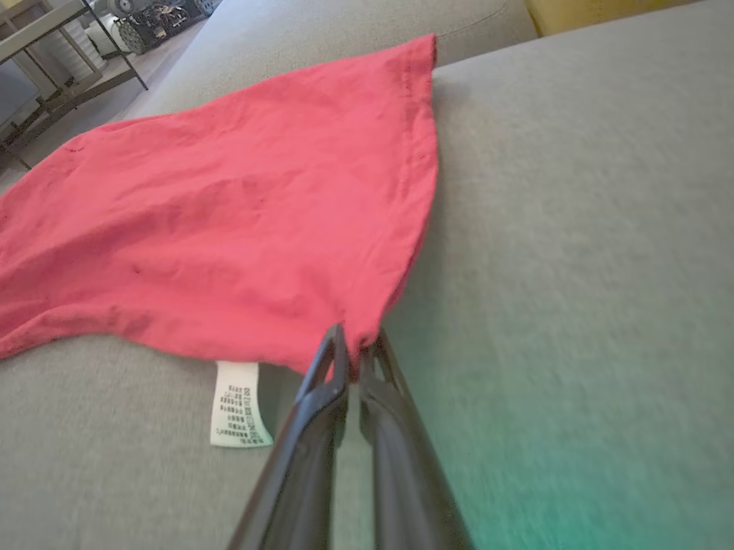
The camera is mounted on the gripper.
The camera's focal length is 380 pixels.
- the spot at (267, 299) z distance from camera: 6.3 inches
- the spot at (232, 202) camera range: 8.1 inches
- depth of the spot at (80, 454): 5.8 inches
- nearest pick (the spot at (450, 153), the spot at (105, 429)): the spot at (105, 429)
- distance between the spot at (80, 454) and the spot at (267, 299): 4.1 inches
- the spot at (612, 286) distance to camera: 5.1 inches
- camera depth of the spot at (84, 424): 6.2 inches
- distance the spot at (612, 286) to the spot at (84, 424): 8.7 inches
